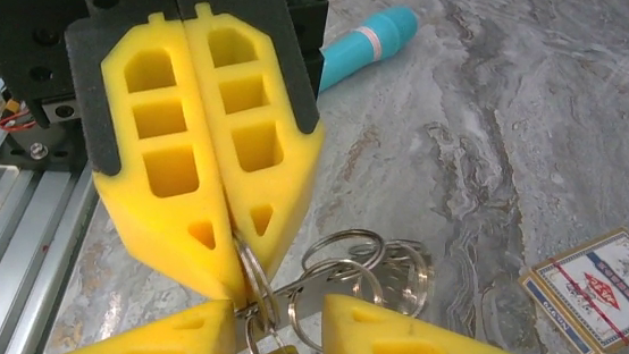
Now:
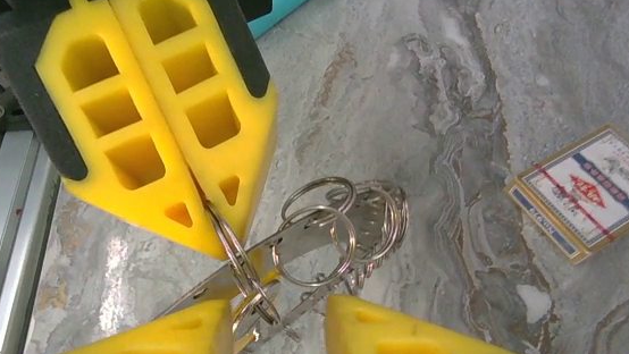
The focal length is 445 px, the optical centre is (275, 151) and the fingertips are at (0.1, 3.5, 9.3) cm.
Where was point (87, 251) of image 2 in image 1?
[107, 294]
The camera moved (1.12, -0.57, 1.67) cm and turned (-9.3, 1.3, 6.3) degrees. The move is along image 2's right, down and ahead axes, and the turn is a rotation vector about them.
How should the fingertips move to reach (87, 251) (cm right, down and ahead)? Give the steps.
Same point in image 1: (107, 294)
Lens distortion: small
Corrected for the turn = (107, 294) rotated by (9.3, -1.3, -6.3) degrees = (115, 236)
Shift in x = 115 - 87 = 28 px
Pixels from centre = 115 - 275 = -160 px
Depth = (focal length · move right - pixels from centre · move ahead) / shift = (445 · 1.12 - (-160) · 1.67) / 28 = (498.4 - (-267.2)) / 28 = 765.6 / 28 = 27.3 cm
Right of the camera = (x - centre x) · depth / focal length = (87 - 275) · 27.3 / 445 = -11.5 cm
Down from the camera = (y - centre y) · depth / focal length = (251 - 151) · 27.3 / 445 = 6.1 cm
From the fingertips = (right, down, depth) - fingertips = (-11.5, 6.1, 27.3) - (0.1, 3.5, 9.3) = (-11.6, 2.6, 18.0) cm
Would the fingertips close on that exact spot? no
